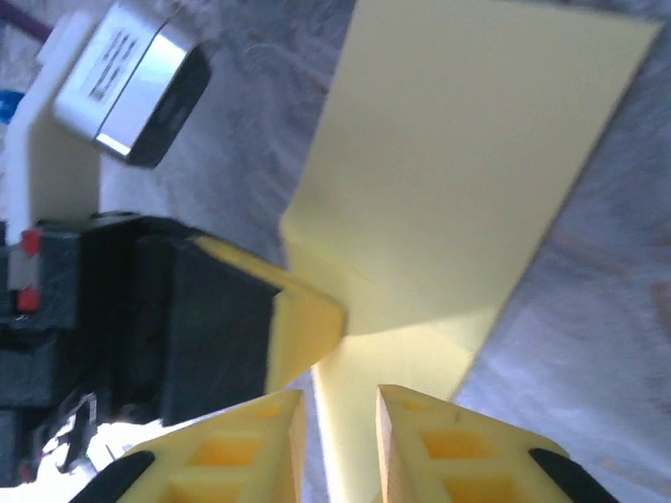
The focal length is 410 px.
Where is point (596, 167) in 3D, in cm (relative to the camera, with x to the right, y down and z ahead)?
(7.0, -2.3, 11.0)

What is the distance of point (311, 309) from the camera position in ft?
0.47

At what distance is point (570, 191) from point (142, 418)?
14.7 cm

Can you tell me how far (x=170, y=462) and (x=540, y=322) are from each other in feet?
0.34

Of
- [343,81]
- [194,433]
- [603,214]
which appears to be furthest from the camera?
[343,81]

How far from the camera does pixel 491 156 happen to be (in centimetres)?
12.8

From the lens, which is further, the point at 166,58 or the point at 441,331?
the point at 441,331

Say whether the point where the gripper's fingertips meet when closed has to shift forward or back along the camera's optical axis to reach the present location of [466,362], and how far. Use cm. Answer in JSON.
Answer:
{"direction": "forward", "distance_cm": 3.9}

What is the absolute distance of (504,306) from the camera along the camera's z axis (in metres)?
0.12

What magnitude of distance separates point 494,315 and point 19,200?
0.14m

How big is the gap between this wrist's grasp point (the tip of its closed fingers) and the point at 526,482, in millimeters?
45

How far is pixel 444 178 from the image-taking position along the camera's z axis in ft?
0.45

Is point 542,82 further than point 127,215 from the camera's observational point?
No

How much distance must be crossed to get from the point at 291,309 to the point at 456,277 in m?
0.06

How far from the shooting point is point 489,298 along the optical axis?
0.13 m

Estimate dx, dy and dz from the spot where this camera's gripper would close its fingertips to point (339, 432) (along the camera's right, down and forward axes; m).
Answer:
(0.000, 0.038, 0.072)

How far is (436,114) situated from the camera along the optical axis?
0.455ft

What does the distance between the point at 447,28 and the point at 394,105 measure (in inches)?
1.16

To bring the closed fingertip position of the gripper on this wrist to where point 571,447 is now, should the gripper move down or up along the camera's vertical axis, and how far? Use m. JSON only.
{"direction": "down", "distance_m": 0.020}

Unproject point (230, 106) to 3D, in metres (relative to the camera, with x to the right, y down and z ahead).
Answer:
(-0.054, -0.074, 0.208)

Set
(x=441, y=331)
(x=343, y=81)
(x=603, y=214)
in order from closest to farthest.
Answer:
(x=603, y=214) → (x=441, y=331) → (x=343, y=81)

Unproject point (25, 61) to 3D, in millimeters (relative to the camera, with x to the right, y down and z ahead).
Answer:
(-313, -192, 409)

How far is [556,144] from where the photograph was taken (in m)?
0.12

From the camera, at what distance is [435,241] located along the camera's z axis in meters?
0.14

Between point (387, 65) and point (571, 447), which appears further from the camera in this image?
point (387, 65)

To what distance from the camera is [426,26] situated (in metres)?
0.14

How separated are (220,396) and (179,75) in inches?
3.91
